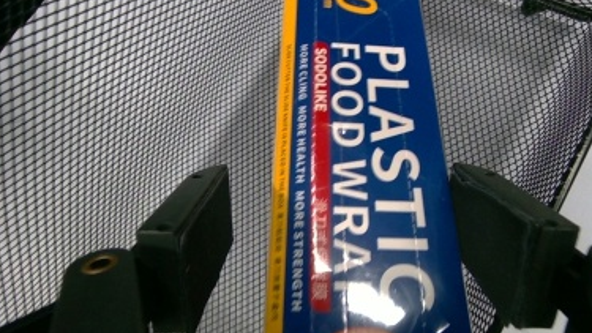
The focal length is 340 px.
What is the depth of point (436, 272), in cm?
8.4
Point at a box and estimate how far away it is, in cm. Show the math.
Position in the image: (365, 286)
Edges: (273, 162), (444, 162)
Size in the image = 444 - 273 = 171 px
True size ~ 4.5 cm
Distance from the camera = focal length * true size / size in the image = 340 * 4.5 / 171 = 8.9 cm
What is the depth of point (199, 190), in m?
0.082
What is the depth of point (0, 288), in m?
0.222
